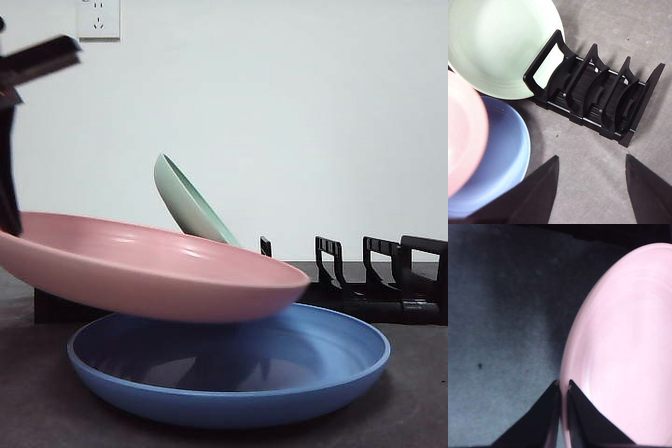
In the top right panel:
My fingers vs the leaning pale green plate at (494, 44): how far apart, left to right (millimetres)? Roughly is fine. Format: JSON Use signs: + is left.
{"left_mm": 151}
In the image, to point at the leaning pale green plate at (494, 44), up or down for the end effector? Format: JSON
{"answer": "up"}
How far from the camera would you say the leaning pale green plate at (494, 44) is (millimetres)? Roughly is fine. Format: JSON
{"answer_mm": 331}
